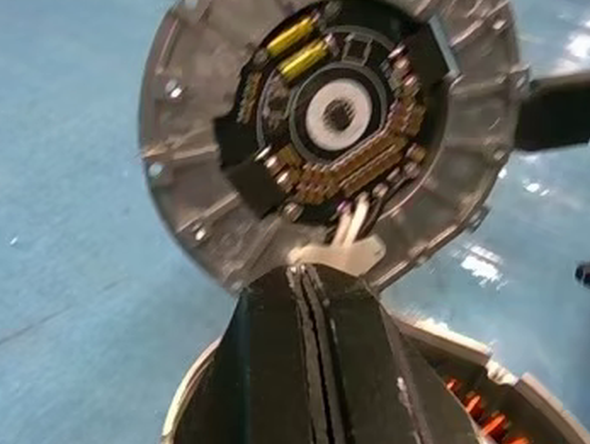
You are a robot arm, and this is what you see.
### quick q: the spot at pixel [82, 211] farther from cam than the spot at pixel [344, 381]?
yep

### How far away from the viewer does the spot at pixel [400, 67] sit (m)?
about 0.151 metres

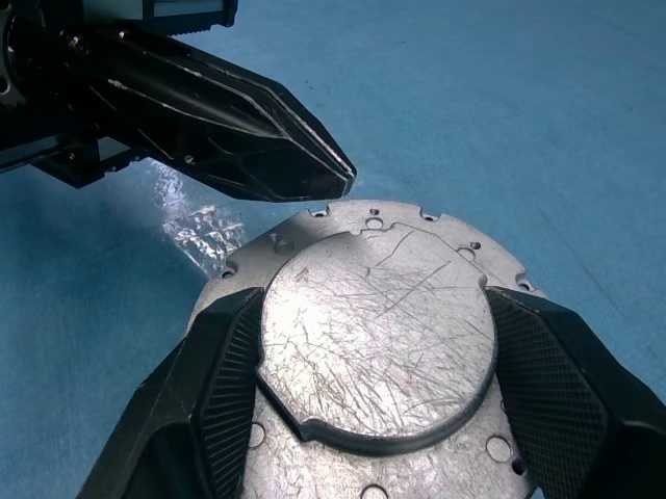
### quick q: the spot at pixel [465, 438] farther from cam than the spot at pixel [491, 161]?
nope

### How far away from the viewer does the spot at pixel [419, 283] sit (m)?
about 0.102 metres

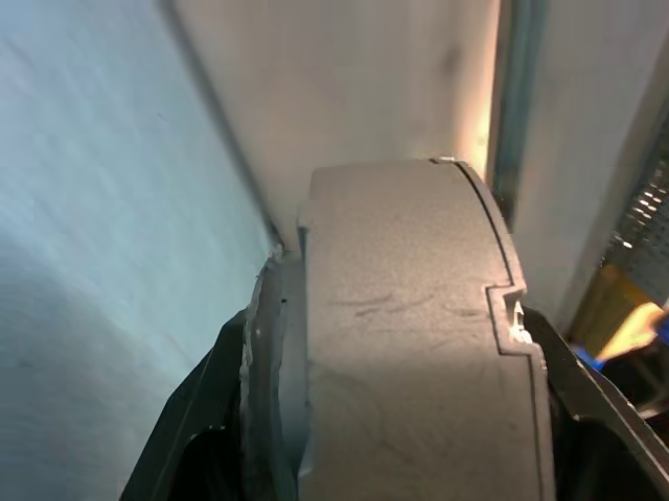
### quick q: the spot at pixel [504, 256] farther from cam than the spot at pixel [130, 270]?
nope

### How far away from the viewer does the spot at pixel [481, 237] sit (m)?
about 0.070 metres

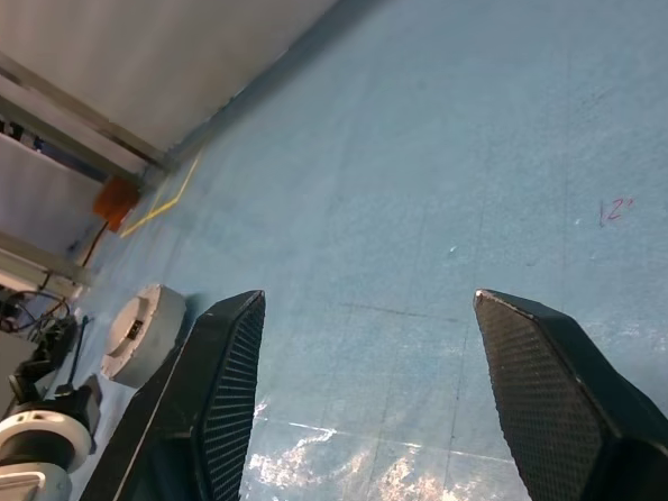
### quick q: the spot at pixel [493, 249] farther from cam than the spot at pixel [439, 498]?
yep

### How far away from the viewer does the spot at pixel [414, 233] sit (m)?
about 0.274 metres

